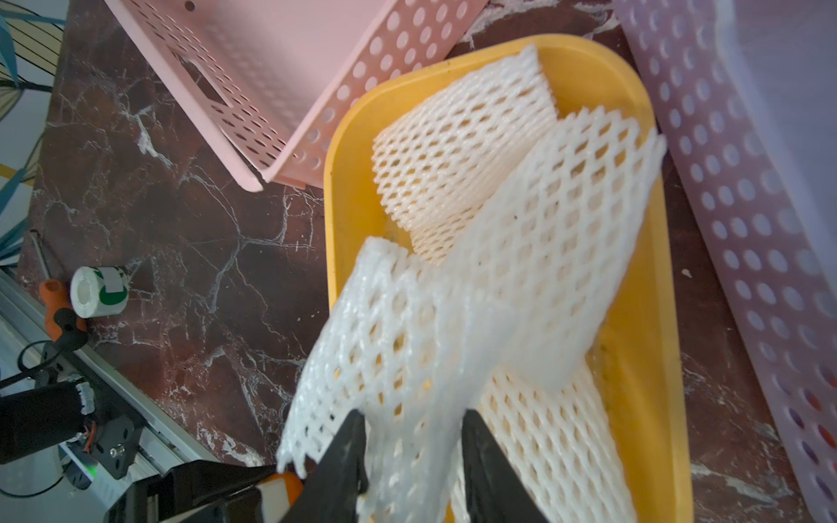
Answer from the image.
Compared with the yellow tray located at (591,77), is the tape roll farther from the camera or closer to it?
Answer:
Farther.
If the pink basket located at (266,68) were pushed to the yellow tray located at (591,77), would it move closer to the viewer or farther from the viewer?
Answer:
Closer.
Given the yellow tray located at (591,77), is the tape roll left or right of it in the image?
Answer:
Left.
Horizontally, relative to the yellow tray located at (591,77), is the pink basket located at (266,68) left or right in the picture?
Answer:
Left.
